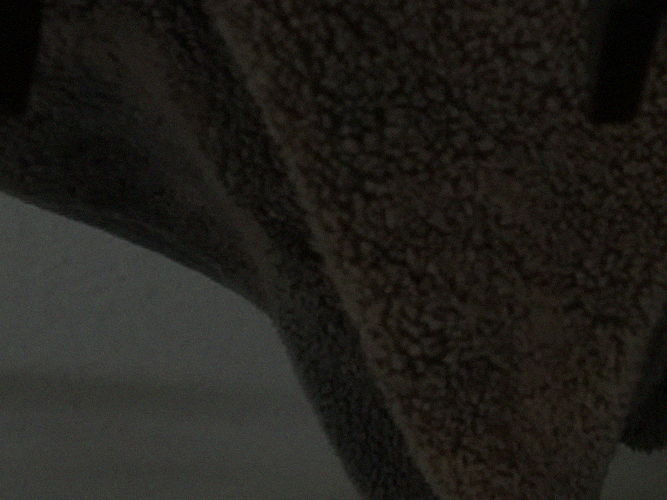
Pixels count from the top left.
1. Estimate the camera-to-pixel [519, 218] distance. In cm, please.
19.6 cm
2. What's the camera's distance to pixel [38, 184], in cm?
27.4 cm
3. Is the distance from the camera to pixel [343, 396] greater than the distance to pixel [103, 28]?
yes
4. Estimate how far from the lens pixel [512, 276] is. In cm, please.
20.1 cm
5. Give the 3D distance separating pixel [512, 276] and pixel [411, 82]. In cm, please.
4.5 cm
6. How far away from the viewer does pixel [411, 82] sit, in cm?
18.3 cm
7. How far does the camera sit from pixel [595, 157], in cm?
19.1 cm
